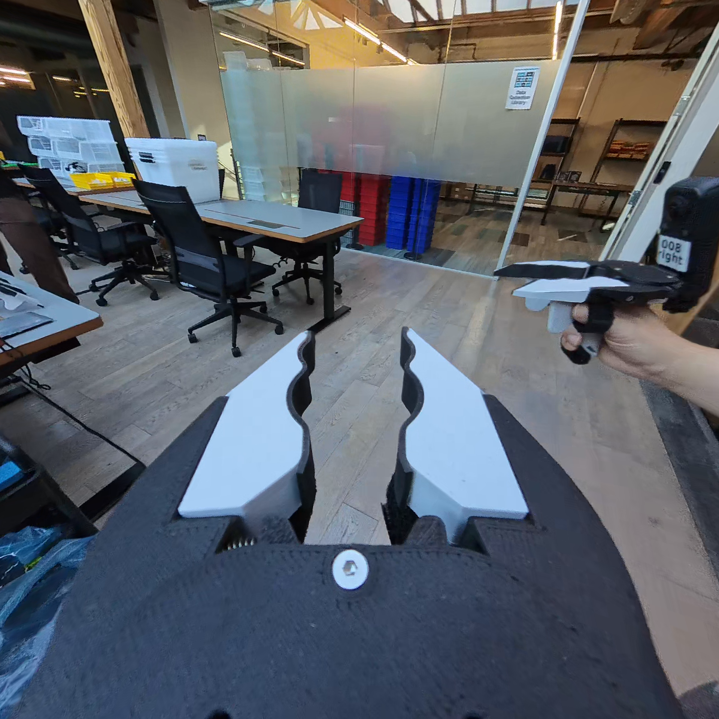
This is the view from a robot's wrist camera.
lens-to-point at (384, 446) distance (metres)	1.50
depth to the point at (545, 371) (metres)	2.07
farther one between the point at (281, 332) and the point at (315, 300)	point at (315, 300)
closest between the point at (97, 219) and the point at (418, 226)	point at (97, 219)
